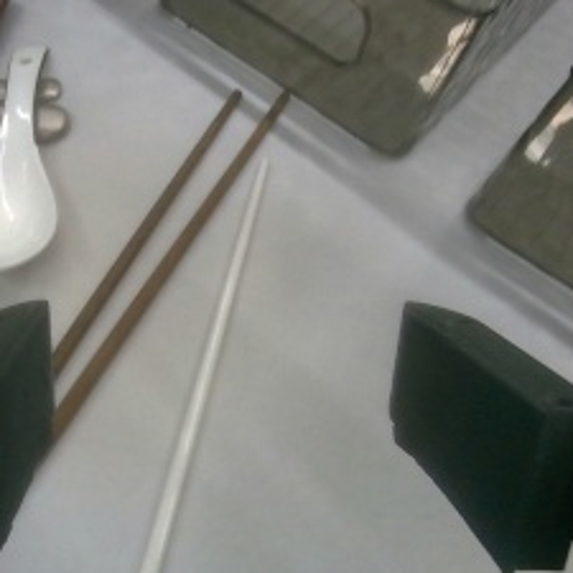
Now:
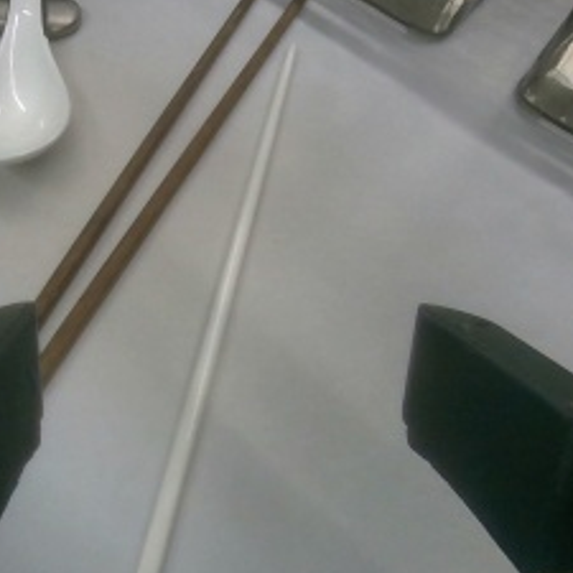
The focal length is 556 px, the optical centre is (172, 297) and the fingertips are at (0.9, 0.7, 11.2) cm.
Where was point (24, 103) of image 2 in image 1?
[13, 211]
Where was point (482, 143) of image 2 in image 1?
[437, 259]
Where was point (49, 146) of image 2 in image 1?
[36, 255]
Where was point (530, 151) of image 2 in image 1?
[479, 267]
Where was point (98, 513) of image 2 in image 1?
out of view
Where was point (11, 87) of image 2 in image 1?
[1, 195]
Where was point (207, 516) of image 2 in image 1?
out of view
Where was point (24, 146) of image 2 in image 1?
[12, 255]
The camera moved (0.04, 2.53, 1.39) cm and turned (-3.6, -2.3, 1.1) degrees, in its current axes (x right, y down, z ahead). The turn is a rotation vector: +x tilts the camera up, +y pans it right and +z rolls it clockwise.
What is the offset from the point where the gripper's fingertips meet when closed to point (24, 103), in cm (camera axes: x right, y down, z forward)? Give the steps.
Same point in image 1: (13, 211)
Lens distortion: small
With the camera's turn undone = (13, 211) rotated by (3.6, 2.3, -1.1) degrees = (33, 179)
Parallax in y = 179 - 103 = 76 px
Pixels from centre = 179 - 297 = -118 px
Depth = (focal length * move down - pixels from centre * move ahead) / parallax = (556 * 2.53 - (-118) * 1.39) / 76 = (1406.68 - (-164.02)) / 76 = 1570.7 / 76 = 20.7 cm
Right of the camera = (x - centre x) * depth / focal length = (24 - 172) * 20.7 / 556 = -5.5 cm
Down from the camera = (y - centre y) * depth / focal length = (103 - 297) * 20.7 / 556 = -7.2 cm
From the fingertips = (right, down, depth) - fingertips = (-5.5, -7.2, 20.7) - (0.9, 0.7, 11.2) = (-6.4, -7.9, 9.5) cm
Between the fingers? no
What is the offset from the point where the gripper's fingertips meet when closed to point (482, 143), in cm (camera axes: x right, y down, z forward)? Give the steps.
Same point in image 1: (437, 259)
Lens distortion: small
With the camera's turn undone = (437, 259) rotated by (3.6, 2.3, -1.1) degrees = (466, 217)
Parallax in y = 217 - 143 = 74 px
Pixels from centre = 217 - 297 = -80 px
Depth = (focal length * move down - pixels from centre * move ahead) / parallax = (556 * 2.53 - (-80) * 1.39) / 74 = (1406.68 - (-111.2)) / 74 = 1517.88 / 74 = 20.5 cm
Right of the camera = (x - centre x) * depth / focal length = (482 - 172) * 20.5 / 556 = 11.4 cm
Down from the camera = (y - centre y) * depth / focal length = (143 - 297) * 20.5 / 556 = -5.7 cm
From the fingertips = (right, down, depth) - fingertips = (11.4, -5.7, 20.5) - (0.9, 0.7, 11.2) = (10.5, -6.4, 9.3) cm
Between the fingers? no
